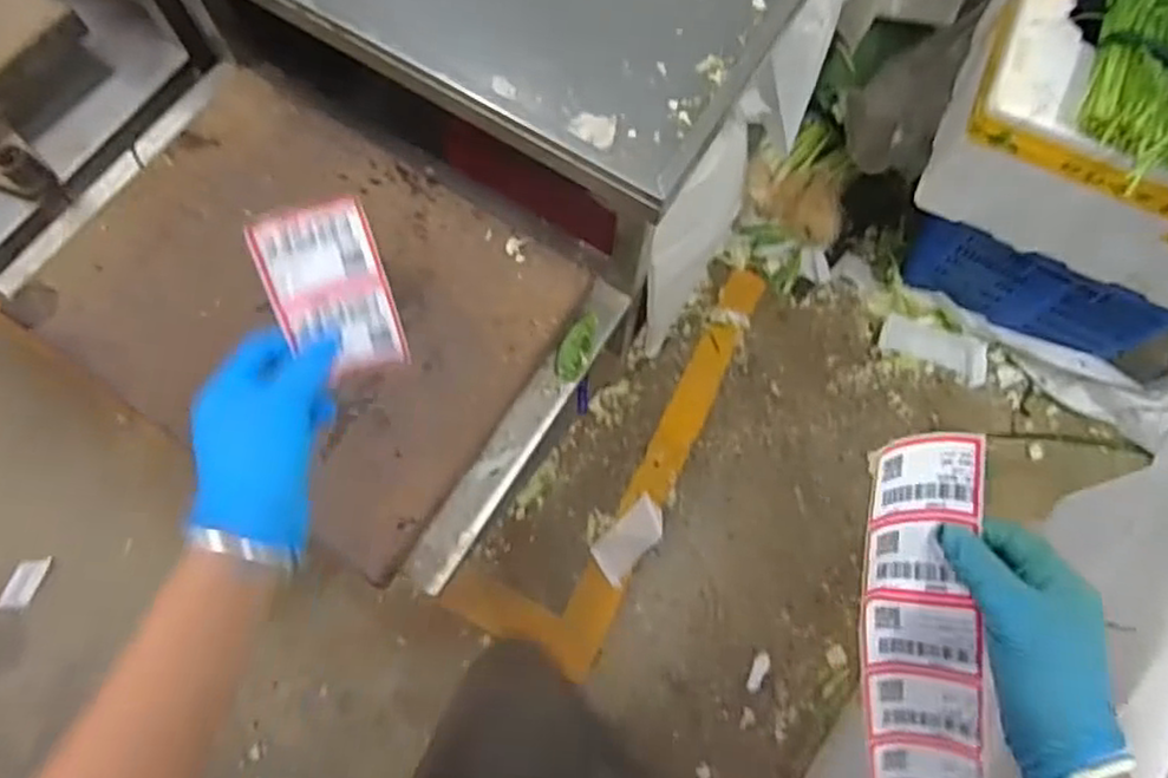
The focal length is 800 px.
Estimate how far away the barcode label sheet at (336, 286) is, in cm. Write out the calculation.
Edge pixels: (299, 207), (354, 372)
Real size ≈ 10.4 cm
Size in pixels = √((354 - 299)² + (372 - 207)²) = 174 px
Depth = focal length · real size / size in pixels = 800 · 10.4 / 174 = 47.8 cm
